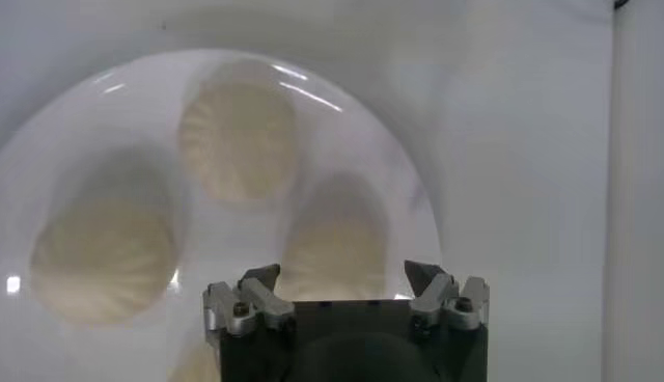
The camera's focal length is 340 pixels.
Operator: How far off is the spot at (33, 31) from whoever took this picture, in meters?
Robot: 0.239 m
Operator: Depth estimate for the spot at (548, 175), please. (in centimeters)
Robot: 30.4 cm
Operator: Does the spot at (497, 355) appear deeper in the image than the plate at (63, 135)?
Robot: Yes
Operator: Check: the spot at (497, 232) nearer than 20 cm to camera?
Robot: No
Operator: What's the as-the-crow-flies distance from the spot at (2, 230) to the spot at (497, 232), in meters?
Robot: 0.359 m
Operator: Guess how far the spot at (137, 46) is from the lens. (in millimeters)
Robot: 250 mm
